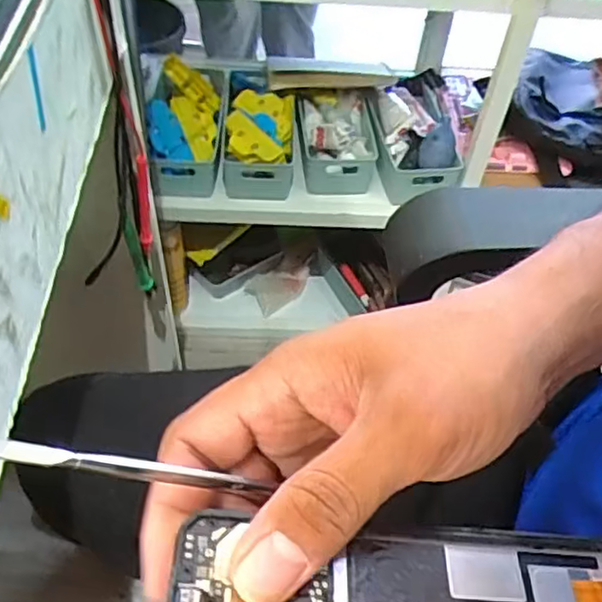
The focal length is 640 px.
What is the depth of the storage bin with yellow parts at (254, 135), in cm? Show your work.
Edges: (261, 71), (259, 200)
Real size ≈ 18.9 cm
Size in pixels = √((261 - 259)² + (200 - 71)²) = 129 px
Distance from the camera = focal length × real size / size in pixels = 640 × 18.9 / 129 = 93.8 cm
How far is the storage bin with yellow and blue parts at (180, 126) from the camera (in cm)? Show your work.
Edges: (177, 57), (173, 196)
Real size ≈ 19.7 cm
Size in pixels = √((177 - 173)² + (196 - 57)²) = 139 px
Distance from the camera = focal length × real size / size in pixels = 640 × 19.7 / 139 = 90.7 cm
